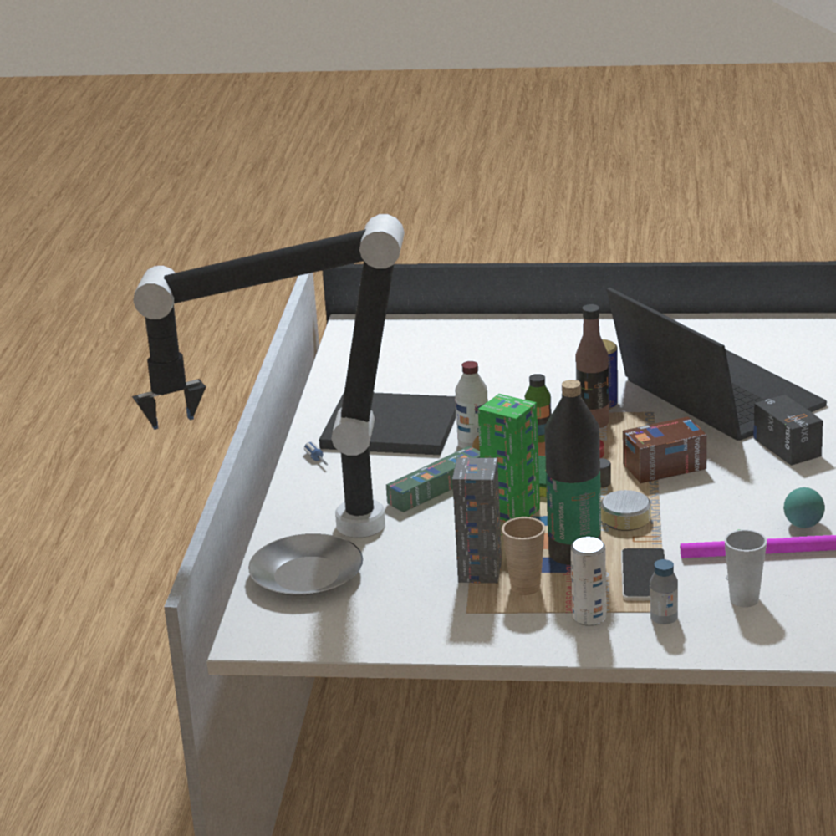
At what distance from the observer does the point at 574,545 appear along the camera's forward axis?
10.324 feet

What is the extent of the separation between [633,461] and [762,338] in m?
0.612

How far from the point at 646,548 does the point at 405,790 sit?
86.8 centimetres

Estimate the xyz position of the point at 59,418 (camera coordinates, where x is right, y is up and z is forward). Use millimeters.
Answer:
(-951, -1, 5432)

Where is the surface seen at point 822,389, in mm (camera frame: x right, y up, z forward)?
(761, 53, 3854)

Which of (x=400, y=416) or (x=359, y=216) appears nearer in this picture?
(x=400, y=416)

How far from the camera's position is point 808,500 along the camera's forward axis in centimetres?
337.6

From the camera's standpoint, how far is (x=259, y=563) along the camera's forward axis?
337.8 centimetres

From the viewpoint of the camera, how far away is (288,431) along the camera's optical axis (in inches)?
157.66

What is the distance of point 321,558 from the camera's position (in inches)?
134.23

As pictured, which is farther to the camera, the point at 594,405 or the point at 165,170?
the point at 165,170

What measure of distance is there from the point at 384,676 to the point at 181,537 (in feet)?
5.846

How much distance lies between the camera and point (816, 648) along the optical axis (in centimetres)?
310.4

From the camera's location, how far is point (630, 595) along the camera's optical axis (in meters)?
3.244

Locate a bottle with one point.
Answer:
[572, 473]

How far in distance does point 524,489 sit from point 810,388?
718 millimetres

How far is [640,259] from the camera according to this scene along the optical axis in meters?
6.148

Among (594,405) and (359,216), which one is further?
(359,216)
